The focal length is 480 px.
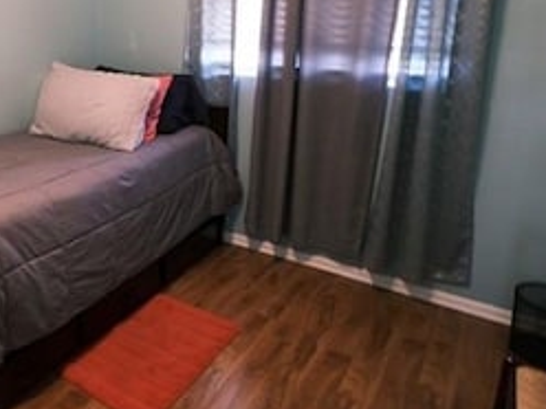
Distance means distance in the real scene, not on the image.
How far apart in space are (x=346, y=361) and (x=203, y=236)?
3.33 ft

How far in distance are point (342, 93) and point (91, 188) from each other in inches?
50.5

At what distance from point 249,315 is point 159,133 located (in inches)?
38.4

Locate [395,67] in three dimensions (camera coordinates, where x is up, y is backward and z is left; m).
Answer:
(0.63, -2.26, -0.50)

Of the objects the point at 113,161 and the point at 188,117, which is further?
the point at 188,117

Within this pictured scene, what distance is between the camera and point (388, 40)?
222 centimetres

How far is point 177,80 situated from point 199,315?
1.20 m

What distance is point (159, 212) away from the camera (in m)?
2.11

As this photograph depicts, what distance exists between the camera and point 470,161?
7.56 feet

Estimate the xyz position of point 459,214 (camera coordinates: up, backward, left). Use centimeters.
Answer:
(-2, -240, -76)

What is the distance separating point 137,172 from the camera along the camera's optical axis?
6.45 feet

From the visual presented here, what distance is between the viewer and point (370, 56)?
2.27 meters

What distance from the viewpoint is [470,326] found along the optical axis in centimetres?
245

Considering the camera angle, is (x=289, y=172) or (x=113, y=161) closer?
(x=113, y=161)

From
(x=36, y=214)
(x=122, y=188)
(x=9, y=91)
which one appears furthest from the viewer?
(x=9, y=91)

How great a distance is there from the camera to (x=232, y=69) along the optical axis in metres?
2.57

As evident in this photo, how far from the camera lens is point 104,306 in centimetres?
193

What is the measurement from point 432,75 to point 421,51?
4.7 inches

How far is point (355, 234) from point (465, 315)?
0.57 metres

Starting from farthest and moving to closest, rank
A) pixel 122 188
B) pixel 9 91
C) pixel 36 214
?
pixel 9 91
pixel 122 188
pixel 36 214

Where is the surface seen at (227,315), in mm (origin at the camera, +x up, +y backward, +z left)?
(-488, -2248, 243)

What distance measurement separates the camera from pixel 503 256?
2.44 meters
